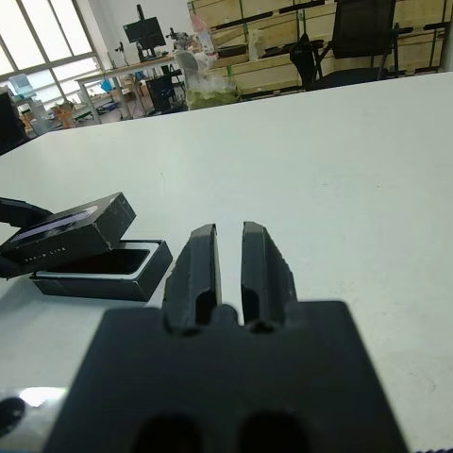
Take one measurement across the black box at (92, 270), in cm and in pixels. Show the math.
Physical size ≈ 9.6 cm
Opposite edges: (47, 270), (166, 270)
Size in the image = 166 - 47 = 119 px
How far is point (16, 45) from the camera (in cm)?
346.1
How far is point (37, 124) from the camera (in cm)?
329.2
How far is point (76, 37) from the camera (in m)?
4.21
